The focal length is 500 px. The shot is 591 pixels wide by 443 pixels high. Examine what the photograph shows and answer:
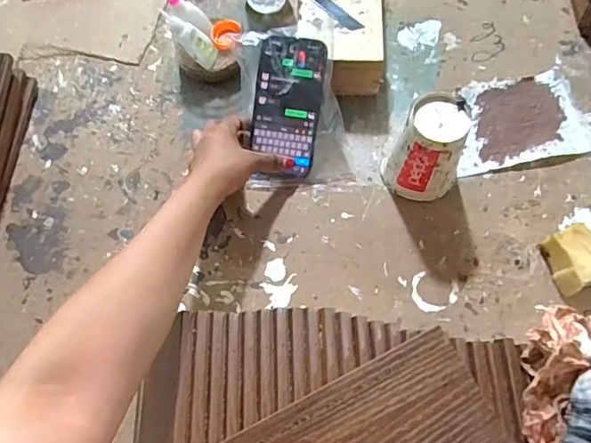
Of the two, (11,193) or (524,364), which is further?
(11,193)

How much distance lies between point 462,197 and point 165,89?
1.374 feet

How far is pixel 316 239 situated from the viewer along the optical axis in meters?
0.600

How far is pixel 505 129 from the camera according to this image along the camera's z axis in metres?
0.658

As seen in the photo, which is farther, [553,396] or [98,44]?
[98,44]

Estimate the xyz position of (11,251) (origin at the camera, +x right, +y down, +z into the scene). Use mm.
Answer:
(-334, 35, 590)

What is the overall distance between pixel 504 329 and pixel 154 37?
0.602 m

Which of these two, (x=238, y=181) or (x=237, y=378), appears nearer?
(x=237, y=378)

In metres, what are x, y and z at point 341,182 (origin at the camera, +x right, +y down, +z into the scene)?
(0.058, -0.049, 0.630)

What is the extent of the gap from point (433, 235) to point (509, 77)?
0.265m

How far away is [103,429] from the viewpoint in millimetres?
326

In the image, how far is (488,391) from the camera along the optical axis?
0.432m

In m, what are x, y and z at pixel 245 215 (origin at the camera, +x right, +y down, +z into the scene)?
(-0.062, -0.007, 0.614)

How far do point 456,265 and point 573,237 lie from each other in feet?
0.425

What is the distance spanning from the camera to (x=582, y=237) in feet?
1.840

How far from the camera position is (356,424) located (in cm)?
40.5

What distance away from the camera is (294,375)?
0.436m

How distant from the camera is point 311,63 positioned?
23.67 inches

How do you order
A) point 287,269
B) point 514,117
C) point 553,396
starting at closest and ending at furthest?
point 553,396
point 287,269
point 514,117

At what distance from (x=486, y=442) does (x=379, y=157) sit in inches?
14.04

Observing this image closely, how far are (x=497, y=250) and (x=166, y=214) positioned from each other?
0.386 metres

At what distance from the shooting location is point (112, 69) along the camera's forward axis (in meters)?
0.697

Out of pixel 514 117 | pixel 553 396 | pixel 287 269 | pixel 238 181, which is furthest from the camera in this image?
pixel 514 117
